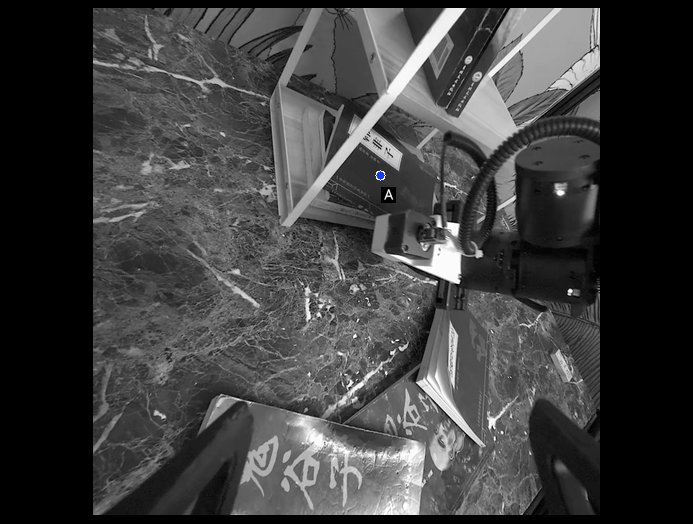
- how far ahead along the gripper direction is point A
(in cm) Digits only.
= 34.2
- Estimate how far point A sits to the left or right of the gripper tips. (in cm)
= left by 0.6
